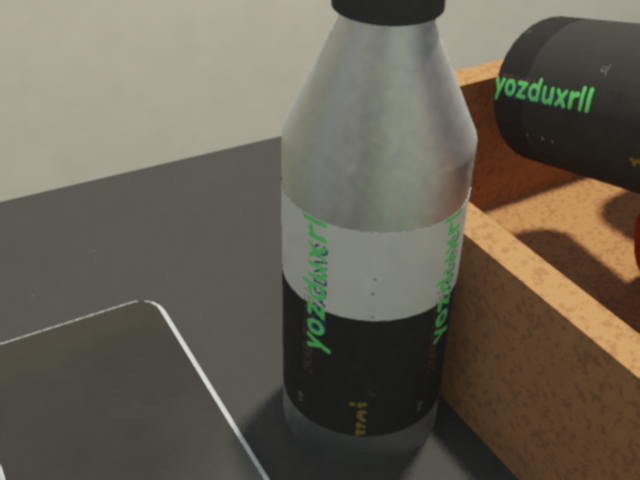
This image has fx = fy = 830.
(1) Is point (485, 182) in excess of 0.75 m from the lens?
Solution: nope
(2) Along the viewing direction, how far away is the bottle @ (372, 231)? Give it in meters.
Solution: 0.23 m
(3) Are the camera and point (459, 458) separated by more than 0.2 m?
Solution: yep
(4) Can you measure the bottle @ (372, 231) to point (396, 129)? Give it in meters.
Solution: 0.03 m
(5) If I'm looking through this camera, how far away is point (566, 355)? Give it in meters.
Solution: 0.24 m
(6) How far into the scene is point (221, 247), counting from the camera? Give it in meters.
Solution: 0.39 m
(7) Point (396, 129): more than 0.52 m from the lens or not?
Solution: nope
